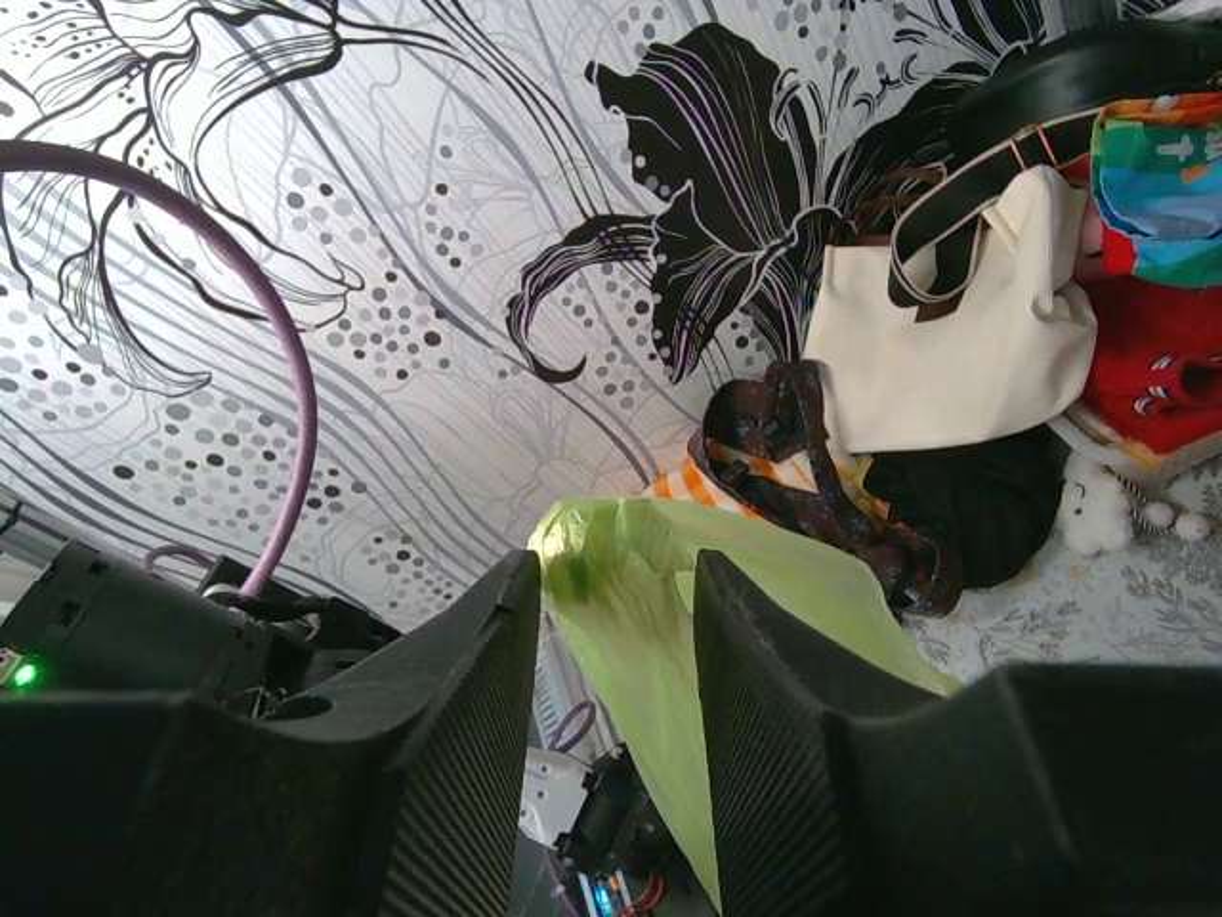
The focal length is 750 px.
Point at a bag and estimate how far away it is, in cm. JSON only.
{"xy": [982, 373], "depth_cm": 61.5}
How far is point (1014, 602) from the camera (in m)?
0.64
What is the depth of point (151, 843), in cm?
3.4
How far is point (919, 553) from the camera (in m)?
0.66
